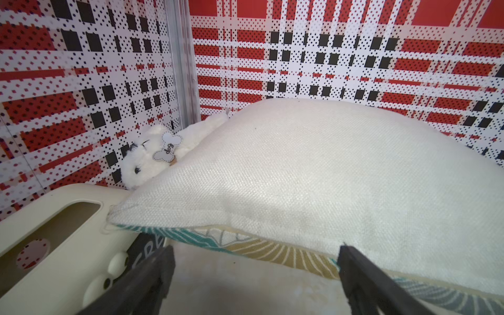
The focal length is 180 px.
The cream pillow at pixel (312, 174) closer than 40 millimeters to the fingertips?
no

